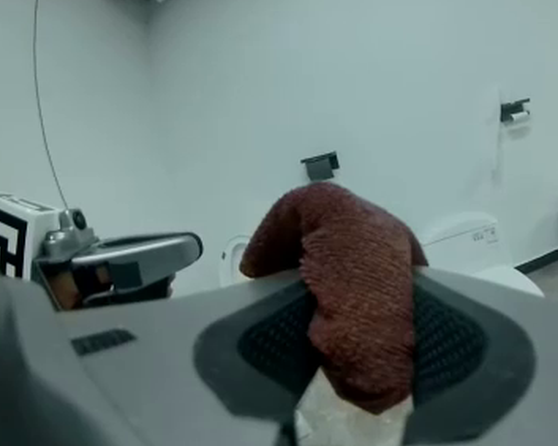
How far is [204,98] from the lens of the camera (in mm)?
1472

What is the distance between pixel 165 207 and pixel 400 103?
1.635 meters

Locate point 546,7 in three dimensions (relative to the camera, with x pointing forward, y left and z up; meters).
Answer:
(0.399, -1.504, 1.207)

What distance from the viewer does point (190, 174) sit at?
5.539 feet

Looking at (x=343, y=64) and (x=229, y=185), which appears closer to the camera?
(x=343, y=64)

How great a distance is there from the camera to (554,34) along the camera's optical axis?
452 mm

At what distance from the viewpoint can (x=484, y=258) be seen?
32.42 inches

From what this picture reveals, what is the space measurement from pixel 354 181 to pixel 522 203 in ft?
3.420

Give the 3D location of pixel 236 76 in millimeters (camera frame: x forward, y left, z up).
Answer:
(1338, 317, 866)

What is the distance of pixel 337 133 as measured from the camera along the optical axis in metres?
1.214

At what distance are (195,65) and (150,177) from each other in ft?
2.600

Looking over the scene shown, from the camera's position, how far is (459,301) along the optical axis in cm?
6.4

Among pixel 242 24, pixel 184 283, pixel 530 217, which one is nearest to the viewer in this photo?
pixel 530 217

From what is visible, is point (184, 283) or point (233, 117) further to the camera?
point (184, 283)

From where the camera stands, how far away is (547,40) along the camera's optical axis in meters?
0.494

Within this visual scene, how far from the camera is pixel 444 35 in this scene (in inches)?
30.84

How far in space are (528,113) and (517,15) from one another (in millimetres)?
649

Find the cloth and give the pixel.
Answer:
(346,283)
